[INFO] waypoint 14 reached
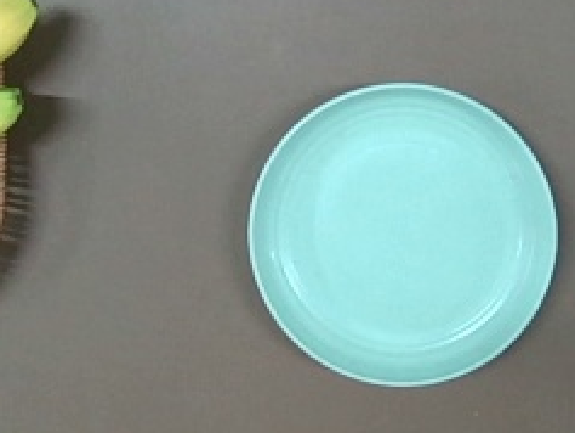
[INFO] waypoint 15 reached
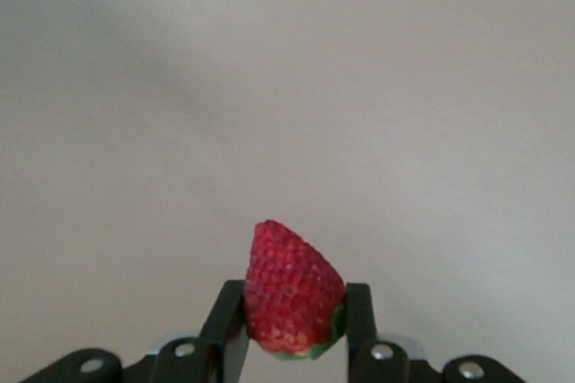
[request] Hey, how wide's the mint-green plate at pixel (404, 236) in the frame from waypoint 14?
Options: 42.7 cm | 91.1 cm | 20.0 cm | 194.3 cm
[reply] 20.0 cm
